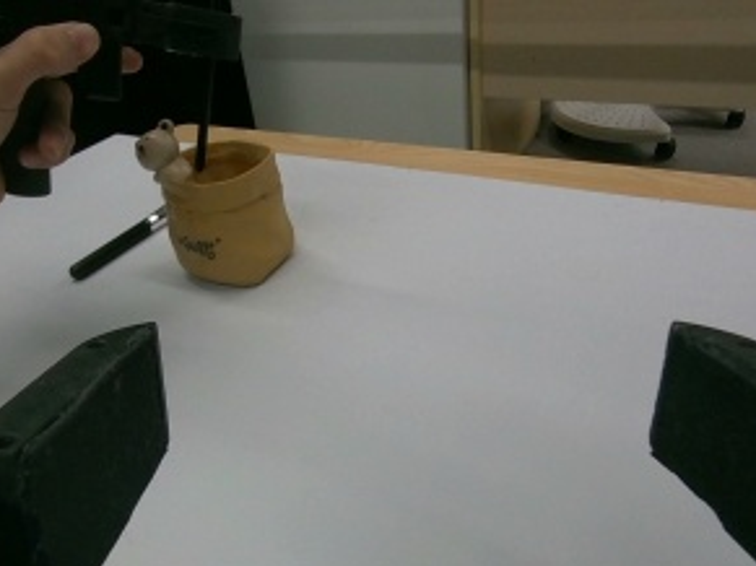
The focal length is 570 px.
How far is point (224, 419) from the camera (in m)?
0.286
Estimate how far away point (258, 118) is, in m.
1.779
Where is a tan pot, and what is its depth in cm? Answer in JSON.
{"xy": [229, 227], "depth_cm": 35.3}
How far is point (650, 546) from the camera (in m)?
0.206
